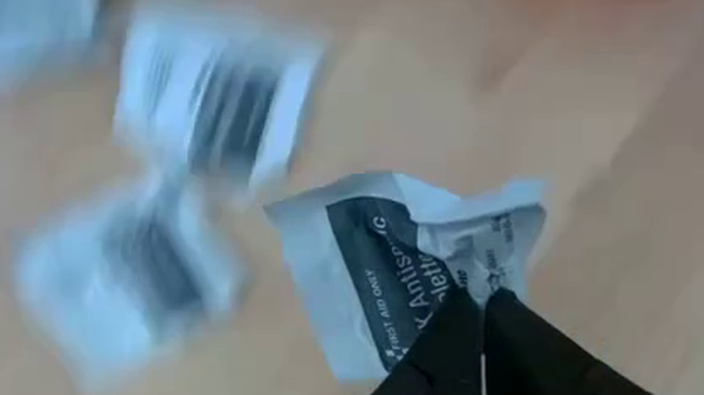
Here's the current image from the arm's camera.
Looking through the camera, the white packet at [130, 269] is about 16.5 cm away.
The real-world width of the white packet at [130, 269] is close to 5.8 cm.
